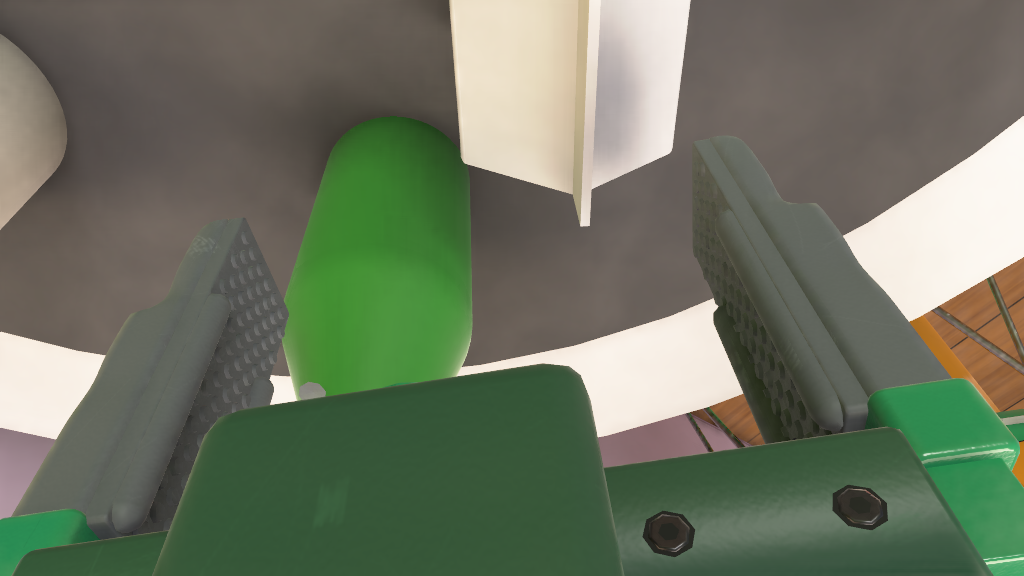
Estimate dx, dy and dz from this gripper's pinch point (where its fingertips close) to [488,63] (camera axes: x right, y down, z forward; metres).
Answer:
(0.002, -0.039, 0.004)

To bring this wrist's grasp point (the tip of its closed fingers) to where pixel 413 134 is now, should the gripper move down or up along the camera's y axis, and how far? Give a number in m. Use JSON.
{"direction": "up", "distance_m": 0.046}

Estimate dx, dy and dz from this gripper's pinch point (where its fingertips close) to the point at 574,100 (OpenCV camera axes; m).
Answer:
(0.021, -0.028, -0.003)

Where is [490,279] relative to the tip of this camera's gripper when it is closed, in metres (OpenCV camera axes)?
(-0.002, 0.008, 0.176)

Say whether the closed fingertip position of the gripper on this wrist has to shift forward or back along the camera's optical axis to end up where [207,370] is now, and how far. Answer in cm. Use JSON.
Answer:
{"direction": "back", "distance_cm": 3.3}

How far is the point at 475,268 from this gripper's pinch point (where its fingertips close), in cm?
17.1

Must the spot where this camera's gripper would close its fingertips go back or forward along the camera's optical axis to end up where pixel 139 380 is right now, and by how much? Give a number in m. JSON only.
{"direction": "back", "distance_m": 0.045}

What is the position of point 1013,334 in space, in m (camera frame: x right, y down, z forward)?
(0.464, 0.043, 0.657)

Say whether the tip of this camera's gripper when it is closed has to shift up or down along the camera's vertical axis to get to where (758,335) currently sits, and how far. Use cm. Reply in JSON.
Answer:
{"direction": "down", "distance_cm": 2.0}

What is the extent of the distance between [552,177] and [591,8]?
47mm

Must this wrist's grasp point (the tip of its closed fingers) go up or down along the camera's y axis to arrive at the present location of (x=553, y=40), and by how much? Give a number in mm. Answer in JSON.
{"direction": "up", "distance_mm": 40}

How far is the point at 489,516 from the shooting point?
46 millimetres

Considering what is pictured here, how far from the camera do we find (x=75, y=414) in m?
0.11

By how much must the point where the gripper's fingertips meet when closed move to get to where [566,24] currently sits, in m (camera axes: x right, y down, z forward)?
(0.019, -0.042, -0.012)

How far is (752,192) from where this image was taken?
0.417 ft

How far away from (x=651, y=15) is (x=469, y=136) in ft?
0.17

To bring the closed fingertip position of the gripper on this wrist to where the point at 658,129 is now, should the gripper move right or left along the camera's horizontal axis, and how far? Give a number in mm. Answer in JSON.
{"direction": "right", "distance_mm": 44}

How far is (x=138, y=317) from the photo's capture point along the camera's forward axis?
0.13 m

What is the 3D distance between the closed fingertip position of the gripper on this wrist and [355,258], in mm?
61

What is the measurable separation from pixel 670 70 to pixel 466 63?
4.8 cm
